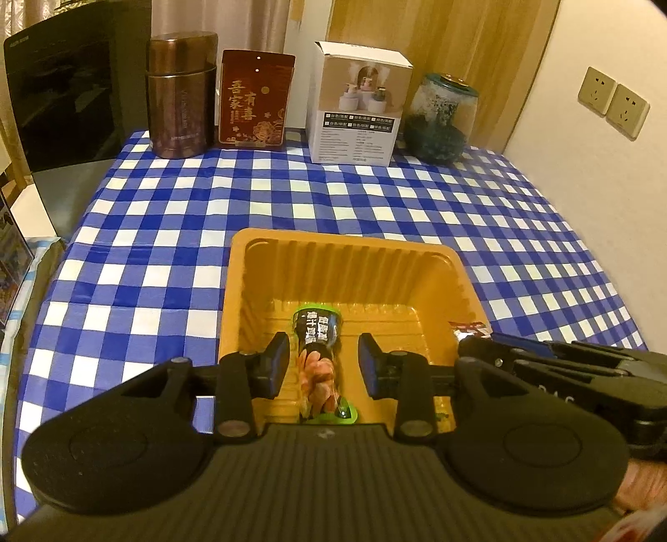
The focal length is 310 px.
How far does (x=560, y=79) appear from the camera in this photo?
45.6 cm

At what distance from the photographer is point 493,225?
44.8cm

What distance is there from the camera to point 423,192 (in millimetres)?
474

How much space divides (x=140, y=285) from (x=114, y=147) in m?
0.50

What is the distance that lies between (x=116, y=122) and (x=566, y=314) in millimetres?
906

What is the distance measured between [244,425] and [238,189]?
1.257ft

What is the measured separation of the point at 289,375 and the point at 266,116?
0.38 metres

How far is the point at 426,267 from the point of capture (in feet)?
0.98

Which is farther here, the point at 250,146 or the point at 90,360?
the point at 250,146

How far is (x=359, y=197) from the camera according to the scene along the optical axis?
436 mm

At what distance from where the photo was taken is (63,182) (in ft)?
1.85

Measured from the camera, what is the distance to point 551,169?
54.9cm

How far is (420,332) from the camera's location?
11.81 inches

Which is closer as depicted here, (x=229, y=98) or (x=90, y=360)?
(x=90, y=360)

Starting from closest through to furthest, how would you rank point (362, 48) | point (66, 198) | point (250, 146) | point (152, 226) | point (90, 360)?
point (90, 360) → point (152, 226) → point (362, 48) → point (250, 146) → point (66, 198)

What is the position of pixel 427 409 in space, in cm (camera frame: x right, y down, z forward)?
(2.5, 3.5, 6.6)

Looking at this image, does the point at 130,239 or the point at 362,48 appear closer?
the point at 130,239

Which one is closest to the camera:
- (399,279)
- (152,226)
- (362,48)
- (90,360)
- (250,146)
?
(90,360)

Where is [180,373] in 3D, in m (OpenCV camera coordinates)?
(-0.042, 0.032, 0.080)

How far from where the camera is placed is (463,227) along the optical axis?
43.0 centimetres

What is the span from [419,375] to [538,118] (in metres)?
0.78

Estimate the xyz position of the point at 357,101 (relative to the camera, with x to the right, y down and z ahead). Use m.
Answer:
(0.049, -0.239, 0.413)

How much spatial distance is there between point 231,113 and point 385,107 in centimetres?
23.6
